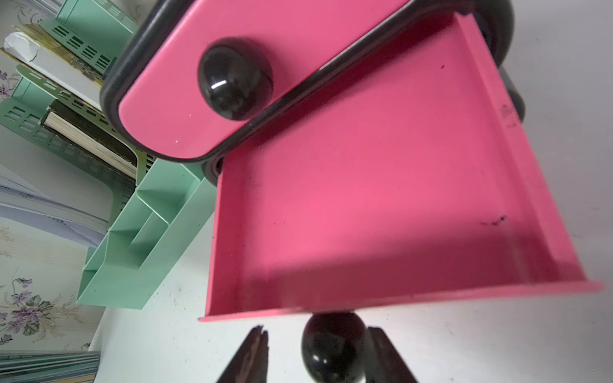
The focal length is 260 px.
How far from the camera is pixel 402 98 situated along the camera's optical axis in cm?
13.9

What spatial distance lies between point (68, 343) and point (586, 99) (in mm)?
847

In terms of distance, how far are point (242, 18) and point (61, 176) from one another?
491 mm

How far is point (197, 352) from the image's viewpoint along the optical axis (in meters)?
0.303

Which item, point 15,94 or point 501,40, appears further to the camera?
point 15,94

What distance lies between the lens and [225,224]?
18.0cm

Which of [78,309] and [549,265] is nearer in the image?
[549,265]

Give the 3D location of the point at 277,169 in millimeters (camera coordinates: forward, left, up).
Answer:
(187, 20, 14)

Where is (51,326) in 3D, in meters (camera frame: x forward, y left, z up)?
(0.537, 0.516, -0.256)

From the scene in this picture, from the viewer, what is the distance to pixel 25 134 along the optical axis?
43.7 cm

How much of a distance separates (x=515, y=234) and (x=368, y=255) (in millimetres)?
59

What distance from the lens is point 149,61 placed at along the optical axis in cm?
11.8

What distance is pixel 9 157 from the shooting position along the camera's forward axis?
0.384m

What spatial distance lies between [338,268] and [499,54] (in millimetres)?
118

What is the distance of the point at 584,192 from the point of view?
140mm

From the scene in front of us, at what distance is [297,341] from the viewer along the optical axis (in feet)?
0.726

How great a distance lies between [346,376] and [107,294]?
43.3 cm

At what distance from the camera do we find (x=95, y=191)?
45.2 cm

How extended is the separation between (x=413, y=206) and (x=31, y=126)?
0.635m

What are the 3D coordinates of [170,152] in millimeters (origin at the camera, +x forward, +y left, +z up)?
(167, 86, 23)

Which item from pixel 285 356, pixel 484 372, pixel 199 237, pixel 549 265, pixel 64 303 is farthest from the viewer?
pixel 64 303

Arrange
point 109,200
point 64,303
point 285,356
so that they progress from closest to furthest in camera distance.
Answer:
1. point 285,356
2. point 109,200
3. point 64,303
